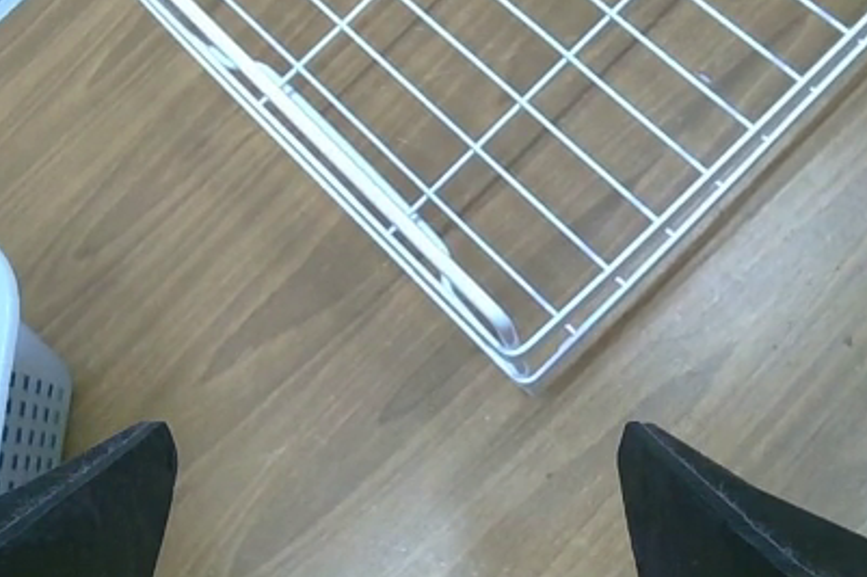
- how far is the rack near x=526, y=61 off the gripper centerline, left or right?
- 5.2 cm right
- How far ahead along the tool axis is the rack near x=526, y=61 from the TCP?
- Approx. 27.2 cm
